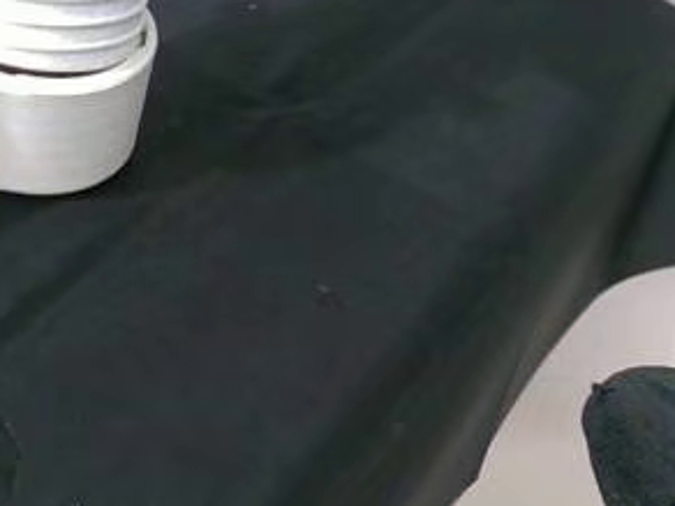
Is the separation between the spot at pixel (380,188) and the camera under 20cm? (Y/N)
N.
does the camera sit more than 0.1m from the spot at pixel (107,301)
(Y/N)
Y.
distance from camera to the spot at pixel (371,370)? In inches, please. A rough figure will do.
Approx. 11in.
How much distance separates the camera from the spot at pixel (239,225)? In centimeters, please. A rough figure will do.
Approx. 29cm.
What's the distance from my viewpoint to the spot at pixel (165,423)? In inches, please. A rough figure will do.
Approx. 9in.
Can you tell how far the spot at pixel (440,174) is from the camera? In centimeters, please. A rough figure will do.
Approx. 35cm.
